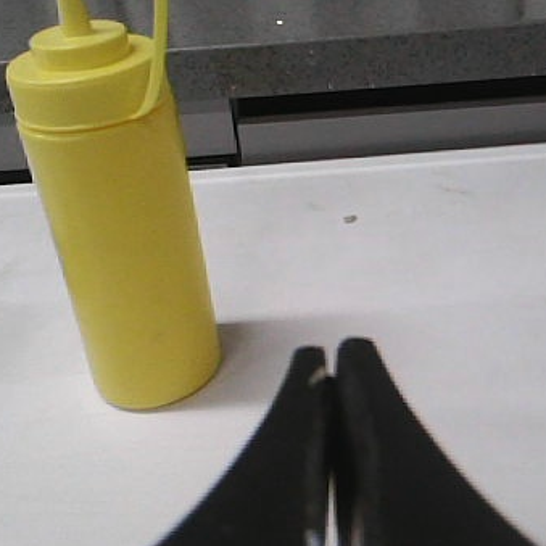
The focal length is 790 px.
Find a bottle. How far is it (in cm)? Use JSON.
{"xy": [89, 87], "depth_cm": 30.0}
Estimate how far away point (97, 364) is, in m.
0.369
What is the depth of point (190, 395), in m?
0.382
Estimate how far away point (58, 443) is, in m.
0.361
